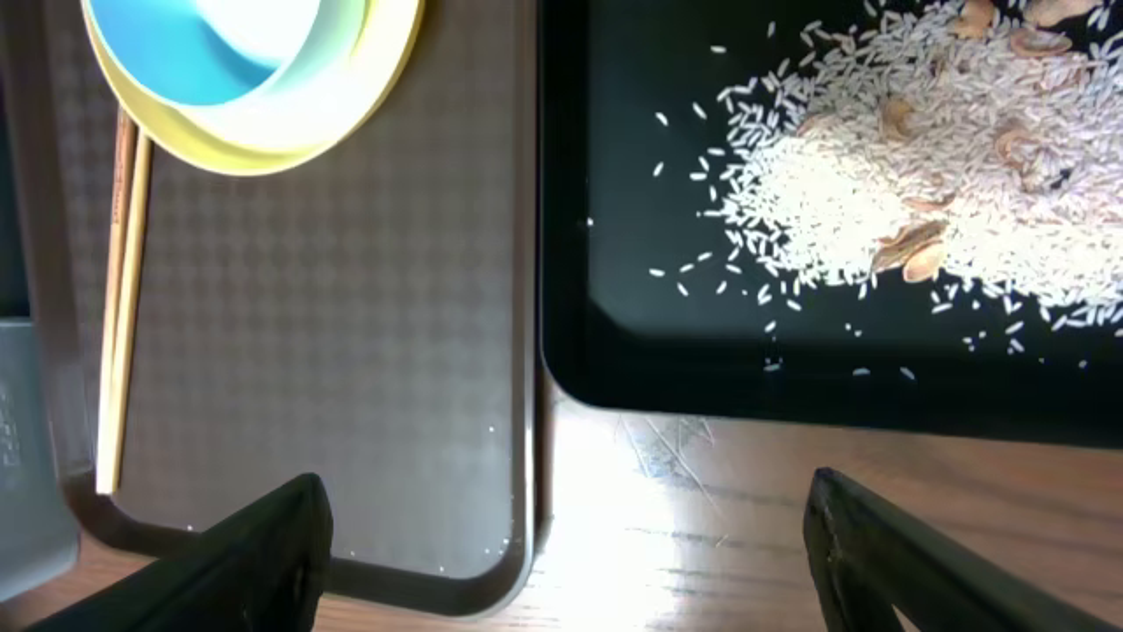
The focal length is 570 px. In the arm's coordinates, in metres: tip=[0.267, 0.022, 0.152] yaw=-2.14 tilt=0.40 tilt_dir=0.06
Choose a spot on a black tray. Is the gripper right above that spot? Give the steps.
Black tray: at (650, 350)
Where the gripper would land: (647, 353)
Gap right in the image ≈ 0.002 m
Gap up in the image ≈ 0.001 m
Image right, in the arm's axes = (cos(yaw), sin(yaw)) = (cos(-2.14), sin(-2.14)) = (-0.539, -0.842)
Image up, in the arm's axes = (-sin(yaw), cos(yaw)) = (0.842, -0.539)
Move = gap right × image right + gap up × image up = 0.002 × (-0.539, -0.842) + 0.001 × (0.842, -0.539) = (0.000, -0.002) m
Target = tip + move = (0.267, 0.022) + (0.000, -0.002) = (0.267, 0.020) m
Length of the move = √(0.000² + (-0.002)²) = 0.002 m
Lined up (within 0.02 m)? 0.002 < 0.02, so yes
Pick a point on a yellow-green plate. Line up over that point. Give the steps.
Yellow-green plate: at (185, 132)
Where the gripper would land: (647, 353)
Gap right in the image ≈ -0.231 m
Gap up in the image ≈ 0.104 m
Image right, in the arm's axes = (cos(yaw), sin(yaw)) = (cos(-2.14), sin(-2.14)) = (-0.539, -0.842)
Image up, in the arm's axes = (-sin(yaw), cos(yaw)) = (0.842, -0.539)
Move = gap right × image right + gap up × image up = -0.231 × (-0.539, -0.842) + 0.104 × (0.842, -0.539) = (0.212, 0.138) m
Target = tip + move = (0.267, 0.022) + (0.212, 0.138) = (0.479, 0.160) m
Length of the move = √(0.212² + 0.138²) = 0.253 m
Lined up before the move (within 0.02 m)? 0.253 ≥ 0.02, so no
